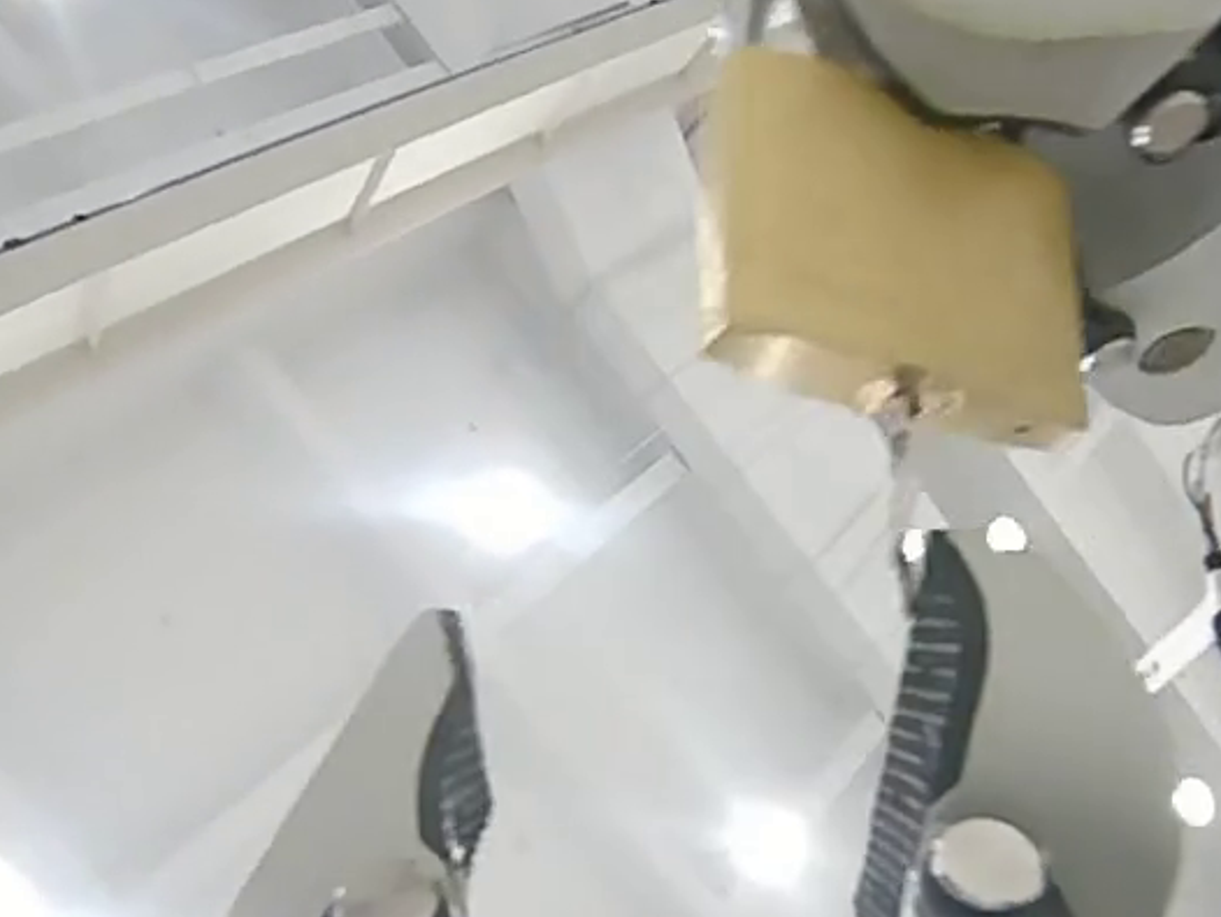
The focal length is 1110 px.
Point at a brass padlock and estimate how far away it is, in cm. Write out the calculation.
Position in the image: (878, 256)
Endpoints: (707, 195), (1077, 302)
Apparent span = √((1077 - 707)² + (302 - 195)²) = 385 px
Physical span ≈ 4.1 cm
Depth = focal length · physical span / apparent span = 1110 · 4.1 / 385 = 11.8 cm
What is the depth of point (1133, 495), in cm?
507.1
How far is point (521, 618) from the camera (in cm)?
427.3
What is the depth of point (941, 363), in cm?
11.2
